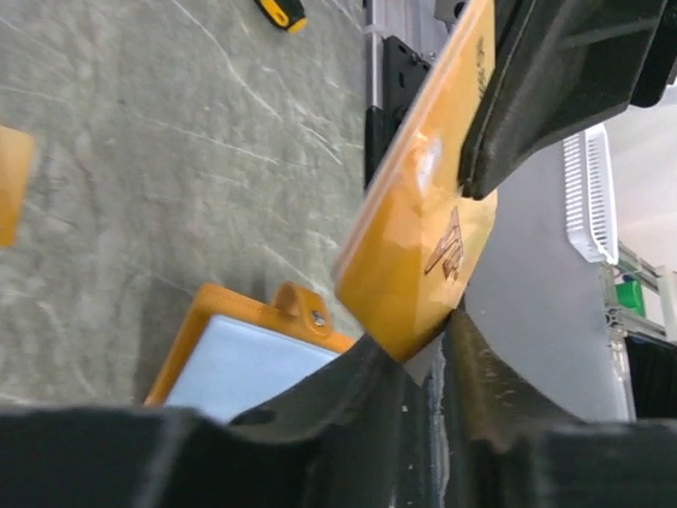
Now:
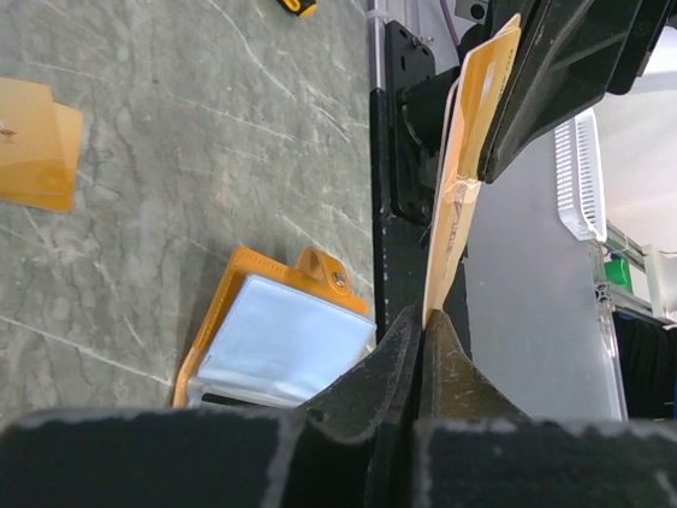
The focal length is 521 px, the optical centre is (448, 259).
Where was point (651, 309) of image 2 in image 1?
[664, 333]
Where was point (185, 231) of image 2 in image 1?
[150, 265]
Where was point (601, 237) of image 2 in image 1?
[613, 259]
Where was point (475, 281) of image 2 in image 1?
[476, 309]
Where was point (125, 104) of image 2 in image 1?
[85, 126]
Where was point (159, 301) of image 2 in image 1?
[115, 343]
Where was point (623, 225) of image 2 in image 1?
[635, 244]
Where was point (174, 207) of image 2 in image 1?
[138, 239]
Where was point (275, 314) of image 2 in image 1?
[245, 358]
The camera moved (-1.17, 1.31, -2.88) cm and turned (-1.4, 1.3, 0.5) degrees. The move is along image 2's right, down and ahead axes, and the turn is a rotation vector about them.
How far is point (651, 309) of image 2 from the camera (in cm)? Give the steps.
Same point in image 1: (664, 333)
Lens distortion: small
Corrected for the turn = (664, 333) rotated by (1.4, -1.3, -0.5) degrees = (650, 318)
Disparity in y = 318 - 309 = 9 px, too small to triangulate
Estimated depth ≈ 104.2 cm
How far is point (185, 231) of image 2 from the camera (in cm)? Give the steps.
Same point in image 1: (150, 265)
Lens distortion: small
Corrected for the turn = (150, 265) rotated by (1.4, -1.3, -0.5) degrees = (134, 255)
Disparity in x = 134 - 185 = -51 px
Pixels from centre = 134 - 448 = -314 px
Depth = (focal length × move right - pixels from centre × move ahead) / disparity = (521 × (-1.17) - (-314) × (-2.88)) / (-51) = (-609.57 - 904.32) / (-51) = -1513.89 / (-51) = 29.7 cm
